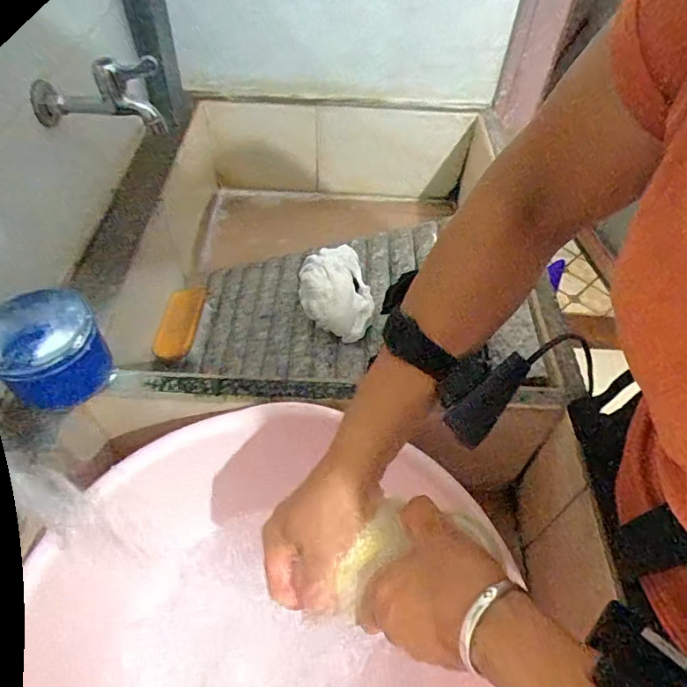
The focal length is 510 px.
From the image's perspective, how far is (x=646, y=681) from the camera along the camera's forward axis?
10.65 inches

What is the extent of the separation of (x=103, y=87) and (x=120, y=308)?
27.4cm

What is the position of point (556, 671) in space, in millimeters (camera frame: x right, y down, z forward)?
(108, 167, 257)

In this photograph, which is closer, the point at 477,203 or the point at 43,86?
the point at 477,203

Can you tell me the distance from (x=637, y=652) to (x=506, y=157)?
0.301 m

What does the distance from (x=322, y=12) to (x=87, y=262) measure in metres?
0.548

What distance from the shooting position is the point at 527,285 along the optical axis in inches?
14.16

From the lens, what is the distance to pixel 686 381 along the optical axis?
18.4 cm

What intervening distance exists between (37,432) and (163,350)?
210mm

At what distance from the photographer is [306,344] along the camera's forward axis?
0.667 m

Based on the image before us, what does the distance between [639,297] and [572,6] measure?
87.0cm

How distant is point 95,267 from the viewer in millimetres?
646

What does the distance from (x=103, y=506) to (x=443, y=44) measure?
2.787 feet

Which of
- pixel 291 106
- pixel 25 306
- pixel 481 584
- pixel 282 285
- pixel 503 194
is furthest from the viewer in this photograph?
pixel 291 106

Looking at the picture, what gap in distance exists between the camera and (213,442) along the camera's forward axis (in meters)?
0.495

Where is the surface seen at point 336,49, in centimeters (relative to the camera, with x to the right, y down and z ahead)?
(-1.3, -52.6, 90.6)

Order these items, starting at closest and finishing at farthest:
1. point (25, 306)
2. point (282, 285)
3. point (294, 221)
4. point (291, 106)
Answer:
point (25, 306) < point (282, 285) < point (291, 106) < point (294, 221)

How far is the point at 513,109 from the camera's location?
93.7cm

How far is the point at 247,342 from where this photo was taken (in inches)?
27.55

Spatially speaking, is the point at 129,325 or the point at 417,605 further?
the point at 129,325

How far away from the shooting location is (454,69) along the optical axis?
88.1 centimetres

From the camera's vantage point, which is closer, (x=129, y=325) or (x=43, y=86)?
(x=43, y=86)

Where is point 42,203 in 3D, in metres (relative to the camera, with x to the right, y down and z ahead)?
(-0.338, -0.157, 0.568)
